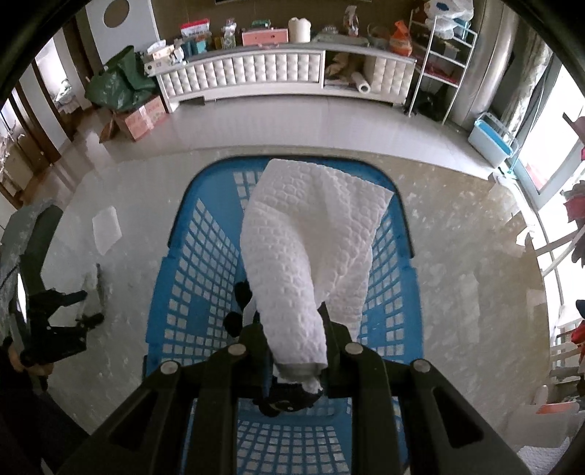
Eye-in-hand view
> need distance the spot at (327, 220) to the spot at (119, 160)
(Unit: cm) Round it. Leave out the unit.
161
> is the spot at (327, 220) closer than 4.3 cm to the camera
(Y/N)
N.
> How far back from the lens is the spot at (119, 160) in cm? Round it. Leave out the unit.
106
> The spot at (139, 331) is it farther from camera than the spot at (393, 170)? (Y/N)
N.
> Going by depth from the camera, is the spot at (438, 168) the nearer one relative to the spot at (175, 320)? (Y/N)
N.
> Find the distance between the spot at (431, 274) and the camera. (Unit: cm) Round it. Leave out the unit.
25
